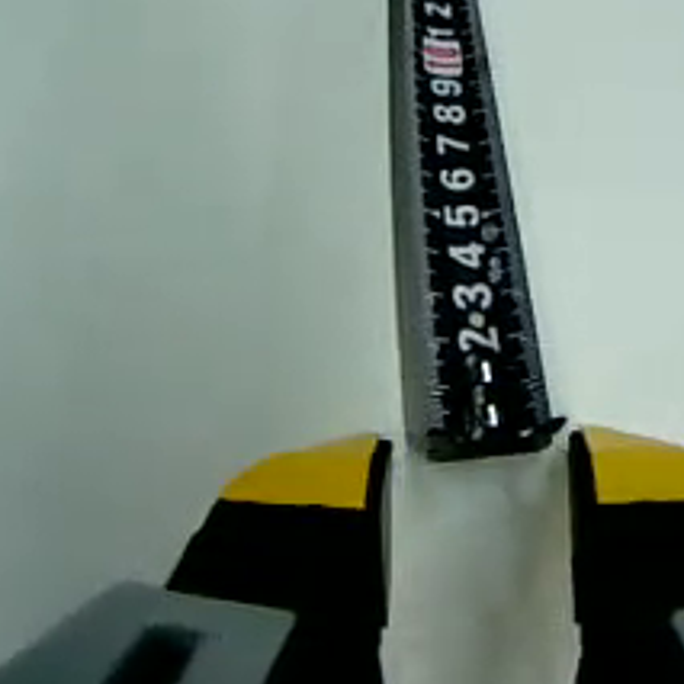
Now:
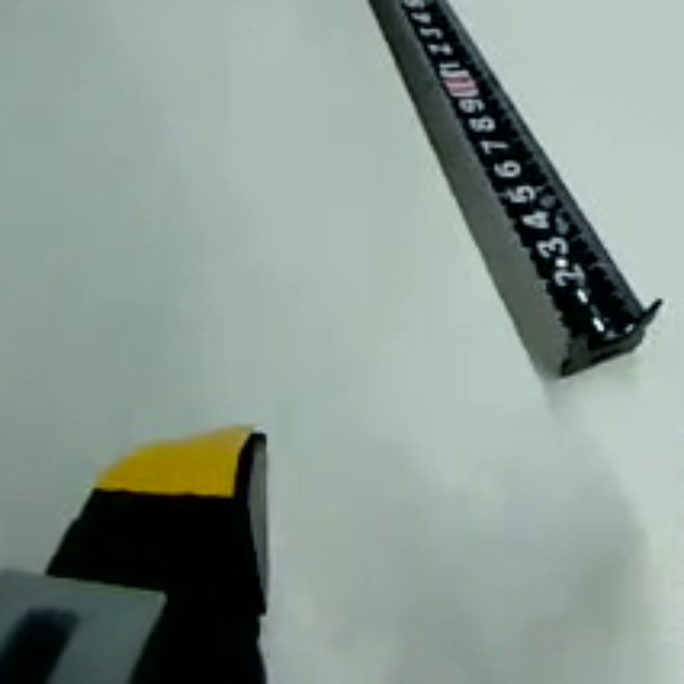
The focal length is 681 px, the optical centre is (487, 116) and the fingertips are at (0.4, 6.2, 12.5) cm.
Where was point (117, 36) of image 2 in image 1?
out of view
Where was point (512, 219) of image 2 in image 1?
[433, 249]
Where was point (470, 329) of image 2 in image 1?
[373, 341]
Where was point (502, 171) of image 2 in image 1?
[449, 181]
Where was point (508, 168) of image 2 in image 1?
[459, 178]
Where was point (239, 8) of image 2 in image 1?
out of view
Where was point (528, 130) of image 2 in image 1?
[500, 133]
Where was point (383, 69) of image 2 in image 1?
[374, 19]
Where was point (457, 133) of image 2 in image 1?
[412, 120]
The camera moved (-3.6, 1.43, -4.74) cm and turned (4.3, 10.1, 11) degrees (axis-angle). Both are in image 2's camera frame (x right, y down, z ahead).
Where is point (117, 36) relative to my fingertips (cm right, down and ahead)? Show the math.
Same point in image 1: out of view, so can't triangulate
Depth by eye ~ 25.1 cm
Right of the camera ~ -15.3 cm
Down from the camera ~ -3.3 cm
Offset = (right, down, depth) - fingertips = (-15.3, -3.3, 25.1) - (0.4, 6.2, 12.5) = (-15.7, -9.5, 12.6) cm
Between the fingers? no
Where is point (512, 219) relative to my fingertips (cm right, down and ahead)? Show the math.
Same point in image 1: (433, 249)
Lens distortion: small
Corrected for the turn = (433, 249) rotated by (-4.3, -10.1, -11) degrees = (341, 327)
Shift in x = 341 - 512 = -171 px
Pixels from centre = 341 - 487 = -146 px
Depth = (focal length * move right - pixels from centre * move ahead) / shift = (681 * (-3.6) - (-146) * (-4.74)) / (-171) = (-2451.6 - 692.04) / (-171) = -3143.64 / (-171) = 18.4 cm
Right of the camera = (x - centre x) * depth / focal length = (512 - 487) * 18.4 / 681 = 0.7 cm
Down from the camera = (y - centre y) * depth / focal length = (219 - 116) * 18.4 / 681 = 2.8 cm
Offset = (right, down, depth) - fingertips = (0.7, 2.8, 18.4) - (0.4, 6.2, 12.5) = (0.3, -3.4, 5.9) cm
Between the fingers? no
